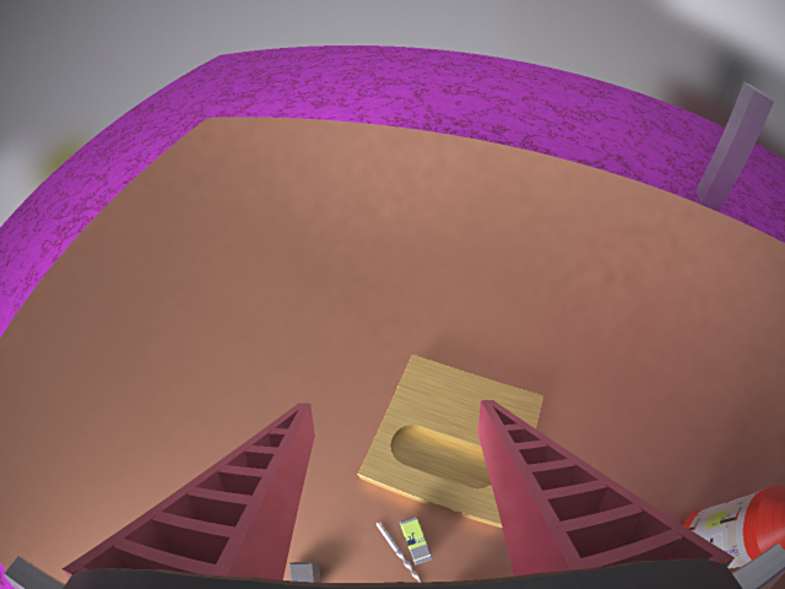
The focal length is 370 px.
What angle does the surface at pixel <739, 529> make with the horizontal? 90 deg
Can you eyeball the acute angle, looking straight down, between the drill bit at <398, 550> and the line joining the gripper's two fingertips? 57 deg
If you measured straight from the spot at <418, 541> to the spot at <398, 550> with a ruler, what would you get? 5.1cm
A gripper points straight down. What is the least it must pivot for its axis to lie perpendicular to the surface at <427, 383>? 0 deg
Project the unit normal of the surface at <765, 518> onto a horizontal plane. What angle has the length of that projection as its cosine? 34 deg
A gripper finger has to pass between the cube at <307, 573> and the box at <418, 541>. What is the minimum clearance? 8.1cm
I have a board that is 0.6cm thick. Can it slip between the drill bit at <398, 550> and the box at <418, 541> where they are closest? no
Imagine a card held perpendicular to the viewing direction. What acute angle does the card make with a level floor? 38 deg
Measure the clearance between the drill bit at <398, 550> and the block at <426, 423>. 3.1cm
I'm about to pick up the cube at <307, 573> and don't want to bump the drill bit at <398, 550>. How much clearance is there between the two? 6.4cm
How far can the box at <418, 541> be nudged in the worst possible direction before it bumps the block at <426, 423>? 1.7cm
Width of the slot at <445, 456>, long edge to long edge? 3.9cm
